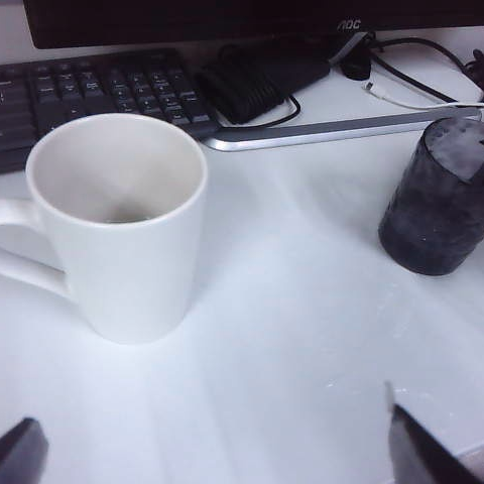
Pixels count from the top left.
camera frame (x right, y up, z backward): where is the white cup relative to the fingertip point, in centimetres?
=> (-5.0, 4.3, -10.6)
